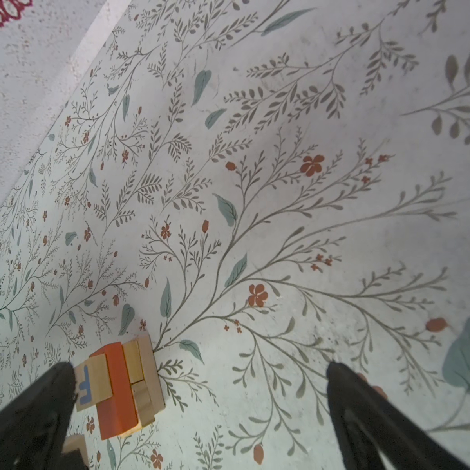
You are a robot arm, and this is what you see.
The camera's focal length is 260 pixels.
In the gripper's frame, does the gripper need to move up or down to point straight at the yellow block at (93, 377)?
Shift down.
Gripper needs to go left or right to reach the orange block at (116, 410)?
The answer is left.
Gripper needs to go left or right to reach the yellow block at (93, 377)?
The answer is left.
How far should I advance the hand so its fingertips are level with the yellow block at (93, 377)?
6.7cm in the pointing direction.
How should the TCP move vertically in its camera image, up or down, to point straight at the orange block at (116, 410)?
Down from the camera's view.
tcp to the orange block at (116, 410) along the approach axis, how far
5.7cm or so.
